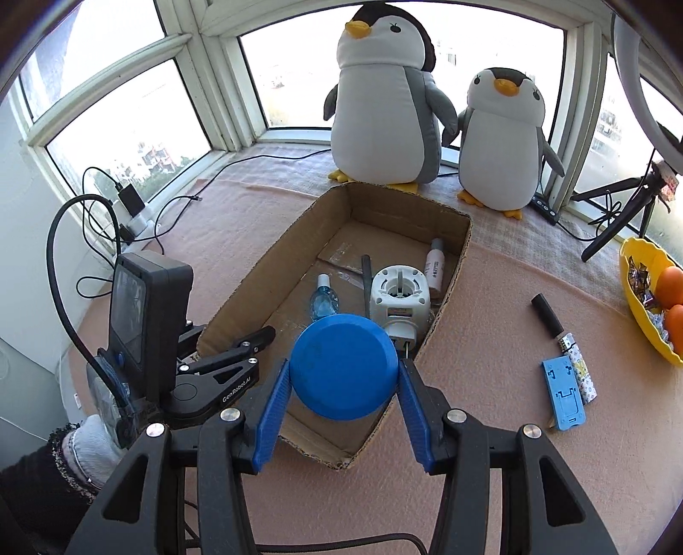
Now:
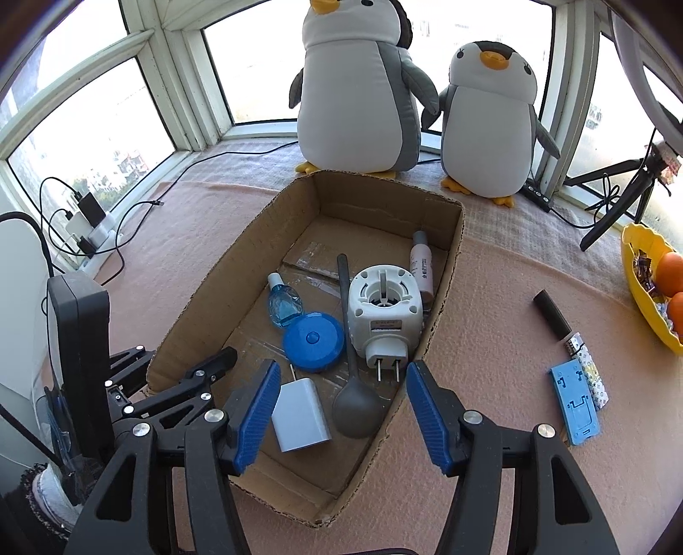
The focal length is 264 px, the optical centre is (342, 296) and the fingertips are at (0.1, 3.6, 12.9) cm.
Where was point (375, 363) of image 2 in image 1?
[390, 342]
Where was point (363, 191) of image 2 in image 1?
[388, 201]
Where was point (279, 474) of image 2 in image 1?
[306, 433]
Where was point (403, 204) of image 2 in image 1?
[422, 214]
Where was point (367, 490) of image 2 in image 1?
[378, 452]
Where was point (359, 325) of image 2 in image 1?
[378, 311]
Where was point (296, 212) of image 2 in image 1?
[331, 216]
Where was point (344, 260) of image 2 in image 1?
[367, 259]
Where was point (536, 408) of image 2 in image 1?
[527, 394]
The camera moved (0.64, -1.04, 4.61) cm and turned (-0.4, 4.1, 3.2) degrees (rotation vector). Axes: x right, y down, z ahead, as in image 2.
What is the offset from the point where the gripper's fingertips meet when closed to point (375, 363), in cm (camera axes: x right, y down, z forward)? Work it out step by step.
In image 1: (390, 342)
Lens distortion: small
Corrected for the turn = (390, 342) rotated by (0.4, -4.1, -3.2) degrees = (373, 337)
Parallax in y = 337 - 363 = -26 px
Pixels from centre = 337 - 296 = 41 px
Depth = (focal length * move down - pixels from centre * move ahead) / parallax = (264 * (-1.04) - 41 * 4.61) / (-26) = (-274.56 - 189.01) / (-26) = -463.57 / (-26) = 17.8 cm
Right of the camera = (x - centre x) * depth / focal length = (375 - 342) * 17.8 / 264 = 2.2 cm
Down from the camera = (y - centre y) * depth / focal length = (363 - 296) * 17.8 / 264 = 4.5 cm
From the fingertips = (right, down, depth) - fingertips = (2.2, 4.5, 17.8) - (0.1, 3.6, 12.9) = (2.1, 0.9, 4.9) cm
Between the fingers? no
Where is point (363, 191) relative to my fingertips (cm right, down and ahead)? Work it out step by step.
In image 1: (388, 201)
Lens distortion: small
Corrected for the turn = (388, 201) rotated by (0.4, -4.1, -3.2) degrees = (363, 198)
Parallax in y = 198 - 191 = 7 px, too small to triangulate
Depth: about 25.3 cm
Right of the camera: about 2.0 cm
Down from the camera: about -10.7 cm
From the fingertips = (right, down, depth) - fingertips = (2.0, -10.7, 25.3) - (0.1, 3.6, 12.9) = (1.9, -14.3, 12.4) cm
Between the fingers? no
